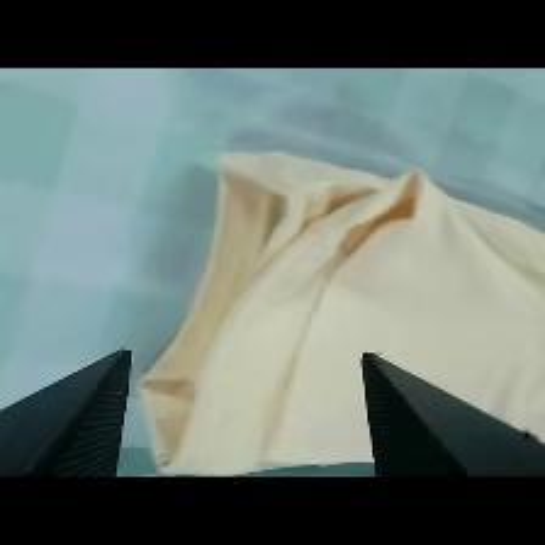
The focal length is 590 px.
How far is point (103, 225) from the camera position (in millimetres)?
273

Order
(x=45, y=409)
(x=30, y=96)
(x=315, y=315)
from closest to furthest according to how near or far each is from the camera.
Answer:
(x=45, y=409) < (x=30, y=96) < (x=315, y=315)

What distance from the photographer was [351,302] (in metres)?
0.337

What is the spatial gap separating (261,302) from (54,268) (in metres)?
0.107

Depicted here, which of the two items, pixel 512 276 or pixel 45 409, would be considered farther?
pixel 512 276

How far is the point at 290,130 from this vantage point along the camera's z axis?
29.5 centimetres

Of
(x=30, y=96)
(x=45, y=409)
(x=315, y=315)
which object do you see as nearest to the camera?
(x=45, y=409)

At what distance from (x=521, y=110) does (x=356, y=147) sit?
0.370 feet

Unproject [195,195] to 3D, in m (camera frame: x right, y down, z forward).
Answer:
(-0.028, -0.042, 0.286)

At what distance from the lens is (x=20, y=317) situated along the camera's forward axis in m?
0.269

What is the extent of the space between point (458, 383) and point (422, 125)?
0.556ft

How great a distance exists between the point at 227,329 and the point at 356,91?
0.141m

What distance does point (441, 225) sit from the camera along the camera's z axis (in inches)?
13.65

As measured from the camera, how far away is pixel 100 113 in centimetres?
26.0

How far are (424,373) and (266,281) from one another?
13.1 centimetres

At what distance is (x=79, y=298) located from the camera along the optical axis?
10.89 inches

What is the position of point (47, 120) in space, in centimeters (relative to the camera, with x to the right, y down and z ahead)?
(-8.9, -7.0, 25.3)

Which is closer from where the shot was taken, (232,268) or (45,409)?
(45,409)

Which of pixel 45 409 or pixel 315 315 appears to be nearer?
pixel 45 409

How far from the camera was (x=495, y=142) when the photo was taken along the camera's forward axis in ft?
1.130

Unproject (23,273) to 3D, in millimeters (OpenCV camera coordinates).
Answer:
(-105, -4, 265)

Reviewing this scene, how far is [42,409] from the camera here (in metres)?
0.089

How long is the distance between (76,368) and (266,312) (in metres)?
0.102
